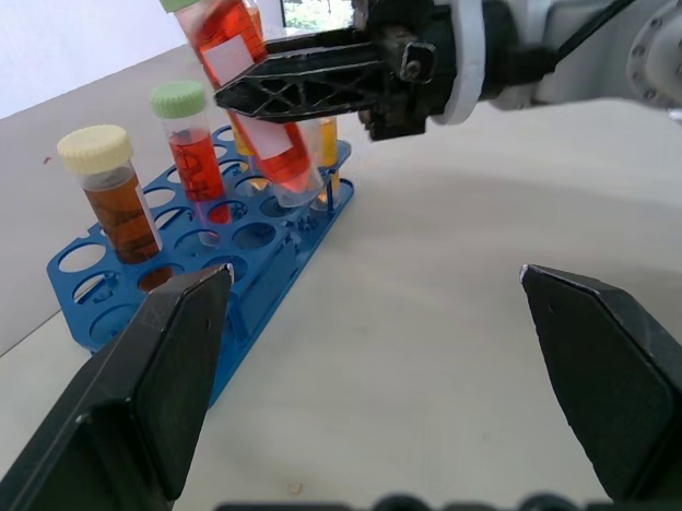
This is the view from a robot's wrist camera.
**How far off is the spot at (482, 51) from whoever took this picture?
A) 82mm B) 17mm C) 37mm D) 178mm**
D

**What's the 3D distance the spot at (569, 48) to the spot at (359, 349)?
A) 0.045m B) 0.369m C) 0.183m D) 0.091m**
C

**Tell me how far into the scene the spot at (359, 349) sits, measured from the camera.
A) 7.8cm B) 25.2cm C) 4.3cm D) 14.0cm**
B

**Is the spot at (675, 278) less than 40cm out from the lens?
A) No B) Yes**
B

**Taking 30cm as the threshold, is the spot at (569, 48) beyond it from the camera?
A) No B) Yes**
A

